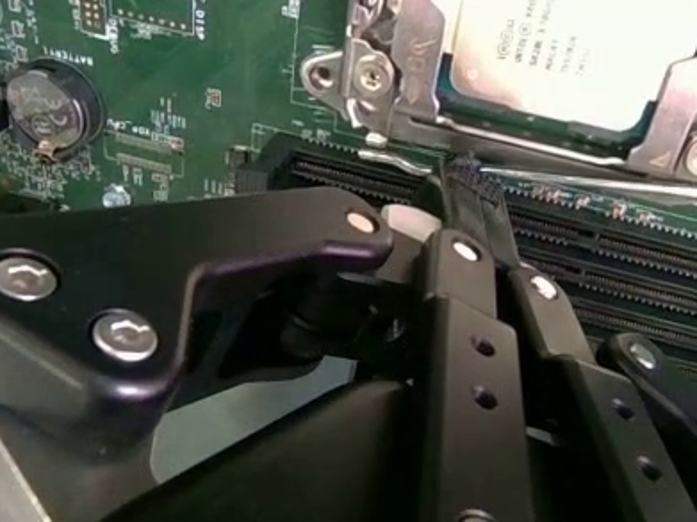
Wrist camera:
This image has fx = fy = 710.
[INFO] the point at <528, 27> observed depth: 5.1 in.
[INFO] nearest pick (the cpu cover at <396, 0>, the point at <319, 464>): The point at <319, 464>.
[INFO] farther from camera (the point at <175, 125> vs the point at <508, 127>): The point at <175, 125>.
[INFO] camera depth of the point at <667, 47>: 4.9 in.
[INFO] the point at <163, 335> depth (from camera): 3.0 in.
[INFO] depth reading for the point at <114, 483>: 2.8 in.
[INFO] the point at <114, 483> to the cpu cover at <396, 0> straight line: 4.0 in.
